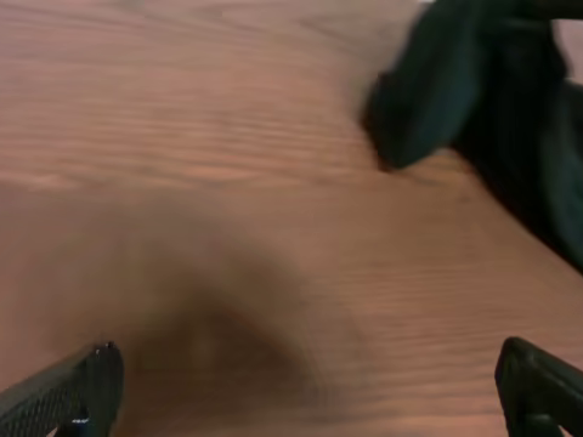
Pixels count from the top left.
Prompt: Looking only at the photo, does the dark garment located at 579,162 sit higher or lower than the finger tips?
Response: higher

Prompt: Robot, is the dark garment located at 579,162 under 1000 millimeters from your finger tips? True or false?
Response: true

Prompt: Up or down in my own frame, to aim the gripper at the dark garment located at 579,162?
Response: down

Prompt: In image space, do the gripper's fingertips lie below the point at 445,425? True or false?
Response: false

